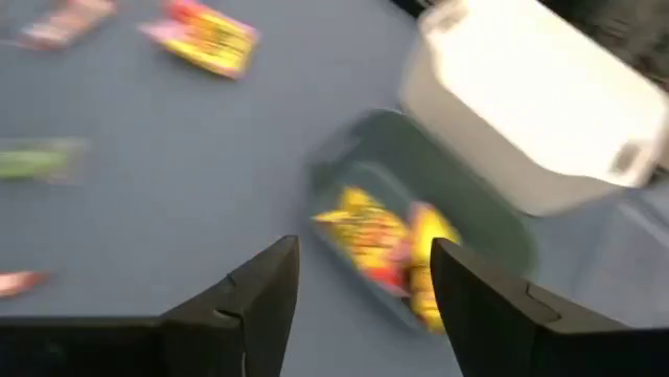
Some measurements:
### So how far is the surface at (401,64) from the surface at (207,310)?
13.7 inches

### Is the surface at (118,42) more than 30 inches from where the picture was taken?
no

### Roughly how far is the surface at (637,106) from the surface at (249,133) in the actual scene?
13.5 inches

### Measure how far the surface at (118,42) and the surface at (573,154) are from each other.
16.2 inches

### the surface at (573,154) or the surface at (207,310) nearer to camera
the surface at (207,310)

